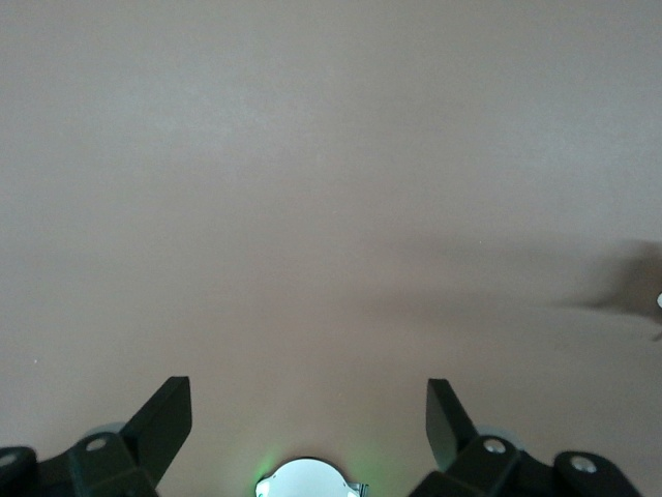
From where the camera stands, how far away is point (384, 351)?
2.133ft

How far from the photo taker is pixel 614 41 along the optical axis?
1.799 ft

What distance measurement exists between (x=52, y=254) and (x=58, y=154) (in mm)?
159

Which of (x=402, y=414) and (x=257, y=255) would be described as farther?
(x=402, y=414)

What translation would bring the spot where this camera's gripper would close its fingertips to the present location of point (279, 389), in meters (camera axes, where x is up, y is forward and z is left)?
(-0.167, 0.507, 0.081)

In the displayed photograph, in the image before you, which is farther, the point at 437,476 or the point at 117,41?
the point at 117,41

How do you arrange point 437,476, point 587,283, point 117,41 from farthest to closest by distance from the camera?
point 587,283
point 117,41
point 437,476

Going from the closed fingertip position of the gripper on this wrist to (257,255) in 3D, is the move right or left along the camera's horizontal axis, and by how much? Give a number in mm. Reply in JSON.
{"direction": "left", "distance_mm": 110}

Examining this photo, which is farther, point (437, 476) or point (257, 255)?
point (257, 255)

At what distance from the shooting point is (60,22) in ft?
1.87

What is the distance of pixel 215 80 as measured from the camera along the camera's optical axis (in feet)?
1.89

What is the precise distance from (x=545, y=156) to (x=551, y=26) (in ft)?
0.57

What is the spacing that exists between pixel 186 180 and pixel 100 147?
139mm

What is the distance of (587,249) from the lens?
0.61 metres

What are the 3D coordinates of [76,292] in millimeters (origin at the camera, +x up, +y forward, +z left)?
(-65, 651, 423)

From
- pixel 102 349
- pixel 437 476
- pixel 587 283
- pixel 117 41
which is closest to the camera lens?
pixel 437 476

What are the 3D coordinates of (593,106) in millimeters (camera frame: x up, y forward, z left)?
(209, 566, -369)

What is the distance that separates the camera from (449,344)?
2.112ft

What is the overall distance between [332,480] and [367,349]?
24.9 centimetres

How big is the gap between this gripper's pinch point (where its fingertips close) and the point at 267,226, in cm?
47.4

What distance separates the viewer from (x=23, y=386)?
0.69 meters

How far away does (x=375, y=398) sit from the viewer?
2.189 feet

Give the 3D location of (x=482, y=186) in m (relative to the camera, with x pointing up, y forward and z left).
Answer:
(0.098, 0.594, -0.221)

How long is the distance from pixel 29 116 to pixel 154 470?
26.74 inches

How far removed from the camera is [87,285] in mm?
648

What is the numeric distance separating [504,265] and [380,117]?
293 millimetres

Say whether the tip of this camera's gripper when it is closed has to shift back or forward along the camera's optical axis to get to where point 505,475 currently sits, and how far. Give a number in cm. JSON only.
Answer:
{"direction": "back", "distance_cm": 6.9}
